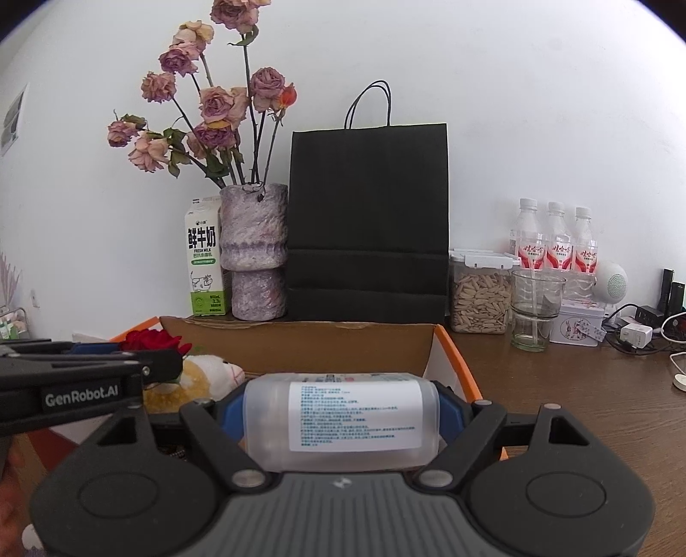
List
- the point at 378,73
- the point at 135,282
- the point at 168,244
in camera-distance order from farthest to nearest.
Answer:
the point at 135,282 → the point at 168,244 → the point at 378,73

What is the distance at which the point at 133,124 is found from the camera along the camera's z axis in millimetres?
427

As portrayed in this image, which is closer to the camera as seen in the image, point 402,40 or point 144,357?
point 144,357

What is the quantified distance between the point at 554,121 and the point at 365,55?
0.391 m

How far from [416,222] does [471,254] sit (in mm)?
97

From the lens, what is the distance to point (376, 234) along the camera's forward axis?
0.471m

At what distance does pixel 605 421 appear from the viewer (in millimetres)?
225

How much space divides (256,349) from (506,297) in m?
0.374

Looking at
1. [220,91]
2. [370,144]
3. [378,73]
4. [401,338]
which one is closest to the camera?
[401,338]

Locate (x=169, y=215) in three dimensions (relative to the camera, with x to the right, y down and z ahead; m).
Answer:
(-0.422, -0.228, 0.665)

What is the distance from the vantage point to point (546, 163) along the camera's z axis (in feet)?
1.525

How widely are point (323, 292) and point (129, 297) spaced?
24.80 inches

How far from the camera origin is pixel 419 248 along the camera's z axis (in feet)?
1.498

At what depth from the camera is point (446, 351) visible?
0.860ft

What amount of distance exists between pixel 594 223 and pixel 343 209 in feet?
1.616

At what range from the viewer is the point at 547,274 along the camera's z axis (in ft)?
1.491

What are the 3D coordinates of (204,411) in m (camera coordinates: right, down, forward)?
(-0.041, 0.030, 0.084)

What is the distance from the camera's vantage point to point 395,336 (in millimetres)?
318

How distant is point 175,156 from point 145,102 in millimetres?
408

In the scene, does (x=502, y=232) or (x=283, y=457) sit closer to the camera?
(x=283, y=457)

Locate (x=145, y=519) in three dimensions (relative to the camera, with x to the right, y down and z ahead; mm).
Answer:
(-34, 36, 38)

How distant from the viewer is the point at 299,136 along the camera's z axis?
464 mm
